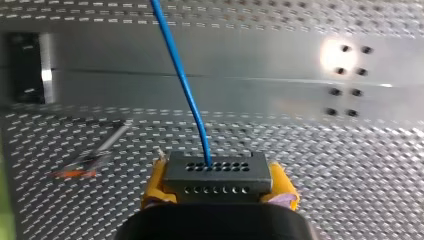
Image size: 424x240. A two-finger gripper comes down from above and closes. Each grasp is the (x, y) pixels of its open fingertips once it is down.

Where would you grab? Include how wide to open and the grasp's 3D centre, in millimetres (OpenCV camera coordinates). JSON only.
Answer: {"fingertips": [[80, 179], [92, 146]], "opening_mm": 44, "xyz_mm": [-138, 38, 328]}

